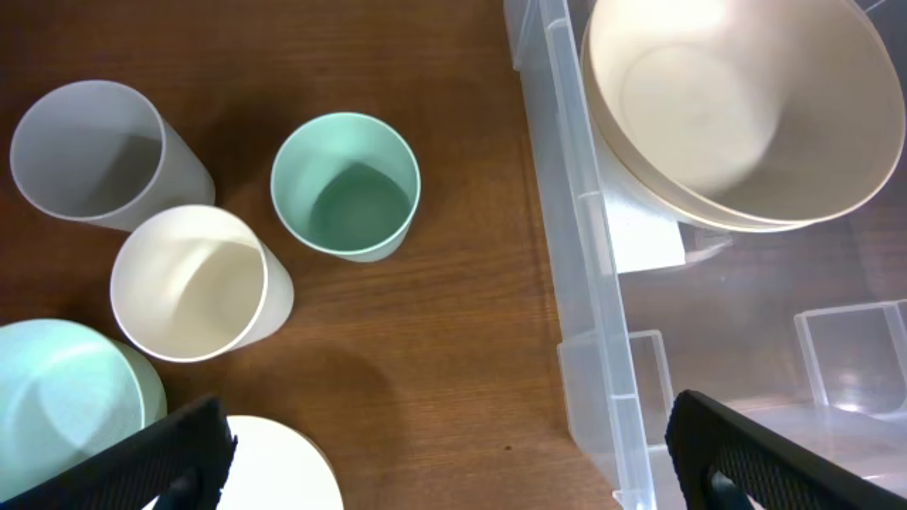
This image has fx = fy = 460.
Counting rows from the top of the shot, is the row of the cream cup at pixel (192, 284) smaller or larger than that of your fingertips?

The row number is smaller for the cream cup at pixel (192, 284).

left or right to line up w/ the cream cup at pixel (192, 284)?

Left, as far as I can tell.

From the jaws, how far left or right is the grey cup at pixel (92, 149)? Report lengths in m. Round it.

It comes to 0.22 metres to the left.

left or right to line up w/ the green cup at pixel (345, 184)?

Left, no doubt.

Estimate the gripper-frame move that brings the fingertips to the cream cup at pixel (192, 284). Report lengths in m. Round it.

It's 0.16 metres to the left, 0.07 metres down and 0.17 metres forward.

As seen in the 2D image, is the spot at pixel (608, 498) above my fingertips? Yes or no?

No.

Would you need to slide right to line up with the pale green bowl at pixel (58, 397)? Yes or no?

no

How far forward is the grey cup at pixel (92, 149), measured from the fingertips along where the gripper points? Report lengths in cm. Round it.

About 20 centimetres, forward only.

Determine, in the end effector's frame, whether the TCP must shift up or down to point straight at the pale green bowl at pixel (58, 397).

Shift down.

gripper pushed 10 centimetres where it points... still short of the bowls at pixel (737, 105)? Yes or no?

yes

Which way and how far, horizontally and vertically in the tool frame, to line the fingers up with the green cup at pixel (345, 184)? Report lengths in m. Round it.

The in-plane displacement from the gripper axis to the green cup at pixel (345, 184) amounts to 0.07 metres to the left and 0.02 metres down.

